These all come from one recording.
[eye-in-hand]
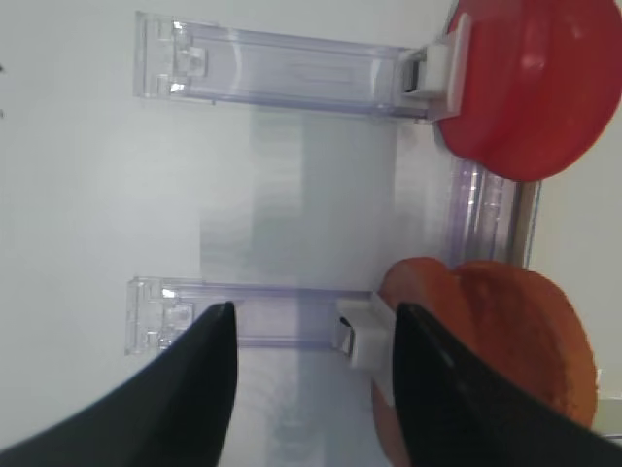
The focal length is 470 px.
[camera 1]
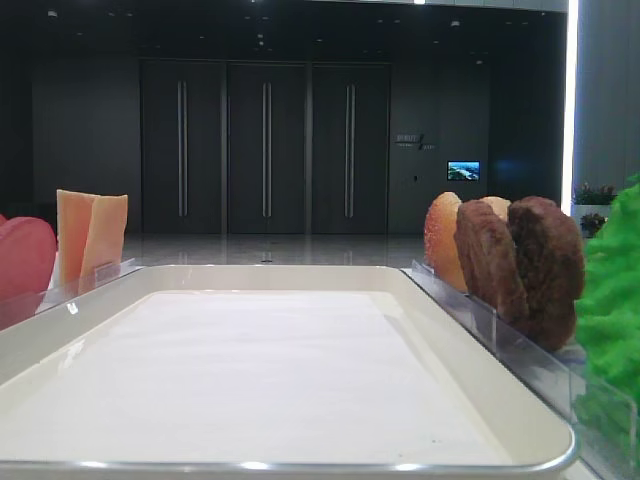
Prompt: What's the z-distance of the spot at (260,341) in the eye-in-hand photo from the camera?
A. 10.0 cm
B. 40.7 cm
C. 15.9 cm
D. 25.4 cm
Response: D

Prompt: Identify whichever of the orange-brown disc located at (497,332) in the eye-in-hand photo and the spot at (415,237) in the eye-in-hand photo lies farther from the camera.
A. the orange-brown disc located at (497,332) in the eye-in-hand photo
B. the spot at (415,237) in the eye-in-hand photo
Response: B

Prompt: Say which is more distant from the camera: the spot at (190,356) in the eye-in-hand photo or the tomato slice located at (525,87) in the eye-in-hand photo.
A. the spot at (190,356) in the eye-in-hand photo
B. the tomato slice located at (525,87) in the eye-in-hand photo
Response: B

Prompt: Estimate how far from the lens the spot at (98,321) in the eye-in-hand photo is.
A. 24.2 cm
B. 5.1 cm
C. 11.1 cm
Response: A

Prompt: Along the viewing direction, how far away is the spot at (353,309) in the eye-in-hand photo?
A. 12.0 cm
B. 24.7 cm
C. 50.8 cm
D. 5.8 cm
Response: B

